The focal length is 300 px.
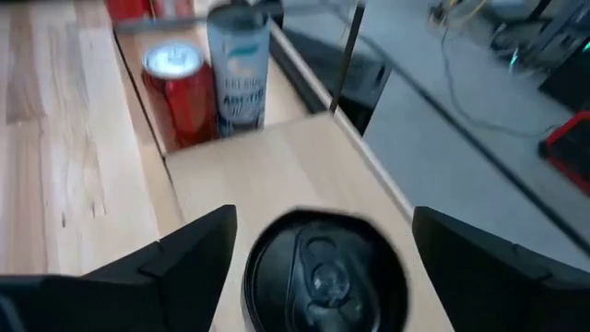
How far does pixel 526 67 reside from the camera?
7.223ft

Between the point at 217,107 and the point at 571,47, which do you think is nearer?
the point at 217,107

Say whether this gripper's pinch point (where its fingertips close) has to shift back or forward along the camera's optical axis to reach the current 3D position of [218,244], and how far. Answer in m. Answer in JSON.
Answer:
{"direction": "back", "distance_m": 0.021}

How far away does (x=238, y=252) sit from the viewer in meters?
0.257

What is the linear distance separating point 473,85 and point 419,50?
45.3 centimetres

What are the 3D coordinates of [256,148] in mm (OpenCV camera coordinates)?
(-45, -20, 323)

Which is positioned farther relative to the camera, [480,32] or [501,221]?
[480,32]

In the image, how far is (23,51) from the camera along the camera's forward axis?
426mm

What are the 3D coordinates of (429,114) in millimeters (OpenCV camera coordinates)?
(767, -314, 1763)

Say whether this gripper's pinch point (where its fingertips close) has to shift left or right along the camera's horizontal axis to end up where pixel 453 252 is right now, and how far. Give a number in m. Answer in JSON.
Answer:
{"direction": "right", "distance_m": 0.032}

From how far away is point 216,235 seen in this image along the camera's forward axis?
0.283 ft

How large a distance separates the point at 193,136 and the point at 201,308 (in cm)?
26.6

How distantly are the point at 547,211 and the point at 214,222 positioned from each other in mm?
1844

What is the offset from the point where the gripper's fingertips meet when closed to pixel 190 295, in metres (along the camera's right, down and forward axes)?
(-0.037, 0.012, -0.037)

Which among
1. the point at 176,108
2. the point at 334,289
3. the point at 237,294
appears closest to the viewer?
the point at 334,289

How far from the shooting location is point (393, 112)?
1735mm

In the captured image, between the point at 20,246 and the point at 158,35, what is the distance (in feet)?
1.190

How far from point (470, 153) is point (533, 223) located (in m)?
0.440

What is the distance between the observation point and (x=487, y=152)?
1.637m

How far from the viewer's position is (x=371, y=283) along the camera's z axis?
0.207 m

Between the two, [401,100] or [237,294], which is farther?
[401,100]

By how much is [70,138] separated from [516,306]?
432mm

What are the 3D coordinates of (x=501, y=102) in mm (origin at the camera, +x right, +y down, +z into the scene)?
(1311, -421, 1921)

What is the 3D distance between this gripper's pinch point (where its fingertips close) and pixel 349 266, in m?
0.116

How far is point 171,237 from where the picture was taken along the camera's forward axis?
0.253ft

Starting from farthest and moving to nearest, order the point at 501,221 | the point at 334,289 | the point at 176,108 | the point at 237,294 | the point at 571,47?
1. the point at 571,47
2. the point at 501,221
3. the point at 176,108
4. the point at 237,294
5. the point at 334,289

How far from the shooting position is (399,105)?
70.13 inches
